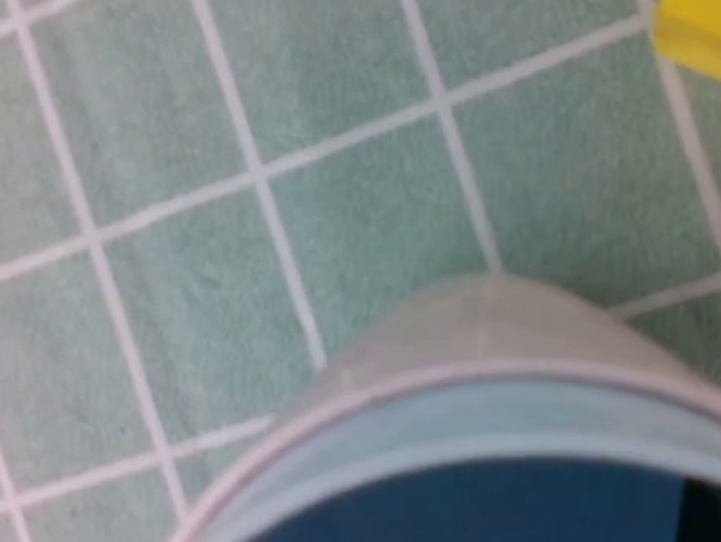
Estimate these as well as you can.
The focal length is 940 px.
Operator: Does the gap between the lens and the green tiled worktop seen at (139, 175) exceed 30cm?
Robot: nope
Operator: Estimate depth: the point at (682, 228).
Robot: 17.9cm
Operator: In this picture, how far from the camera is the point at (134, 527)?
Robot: 21.5cm
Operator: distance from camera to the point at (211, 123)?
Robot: 20.5cm
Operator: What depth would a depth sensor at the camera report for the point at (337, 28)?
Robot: 19.7cm
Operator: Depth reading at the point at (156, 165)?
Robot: 20.9cm
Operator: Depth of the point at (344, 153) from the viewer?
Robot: 19.7cm
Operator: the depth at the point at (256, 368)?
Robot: 20.4cm
